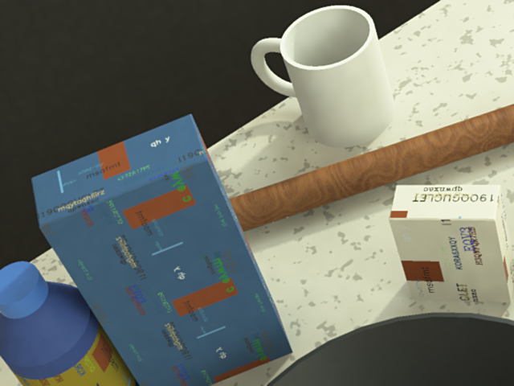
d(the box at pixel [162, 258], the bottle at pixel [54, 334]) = 76 millimeters
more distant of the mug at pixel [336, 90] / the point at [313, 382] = The mug at pixel [336, 90]
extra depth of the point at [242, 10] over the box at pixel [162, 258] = 528 millimeters
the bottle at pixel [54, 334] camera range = 625 millimeters
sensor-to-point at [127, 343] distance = 650 millimeters
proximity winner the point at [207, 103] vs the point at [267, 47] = The point at [267, 47]
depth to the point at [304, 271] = 737 millimeters
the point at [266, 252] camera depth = 758 millimeters
